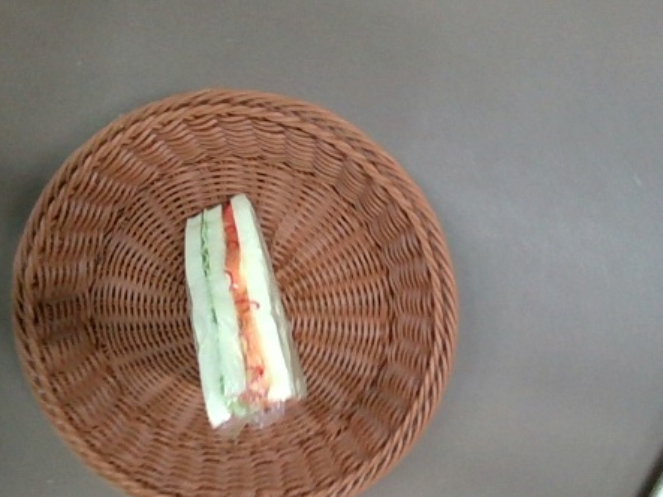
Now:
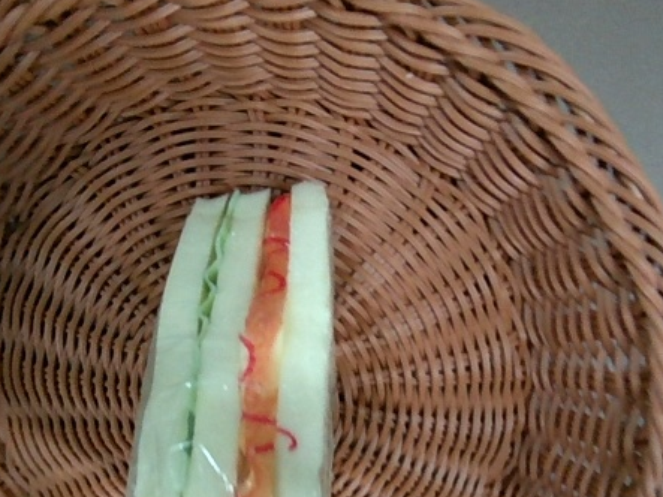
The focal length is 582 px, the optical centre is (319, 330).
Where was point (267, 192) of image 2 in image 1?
[220, 206]
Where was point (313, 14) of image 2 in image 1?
[216, 121]
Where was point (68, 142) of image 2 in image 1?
[115, 210]
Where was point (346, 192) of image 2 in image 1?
[259, 194]
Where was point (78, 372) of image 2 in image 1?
[150, 328]
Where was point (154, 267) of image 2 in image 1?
[174, 259]
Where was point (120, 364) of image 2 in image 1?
[170, 317]
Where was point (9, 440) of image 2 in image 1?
[123, 377]
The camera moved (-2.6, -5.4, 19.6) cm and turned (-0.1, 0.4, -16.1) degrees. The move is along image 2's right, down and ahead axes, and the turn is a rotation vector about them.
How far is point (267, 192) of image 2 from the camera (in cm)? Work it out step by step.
In image 1: (220, 206)
Lens distortion: small
Corrected for the turn = (220, 206) rotated by (0.1, -0.4, 16.1) degrees = (254, 182)
Shift in x = 254 - 267 = -13 px
Pixels from centre = 254 - 319 = -65 px
Depth = (focal length * move right - pixels from centre * move ahead) / shift = (582 * (-2.6) - (-65) * 19.6) / (-13) = (-1513.2 - (-1274)) / (-13) = -239.2 / (-13) = 18.4 cm
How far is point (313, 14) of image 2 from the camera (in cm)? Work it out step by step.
In image 1: (216, 121)
Lens distortion: small
Corrected for the turn = (216, 121) rotated by (0.1, -0.4, 16.1) degrees = (274, 99)
Shift in y = 99 - 14 = 85 px
Pixels from centre = 99 - 330 = -231 px
Depth = (focal length * move down - pixels from centre * move ahead) / shift = (582 * (-5.4) - (-231) * 19.6) / 85 = (-3142.8 - (-4527.6)) / 85 = 1384.8 / 85 = 16.3 cm
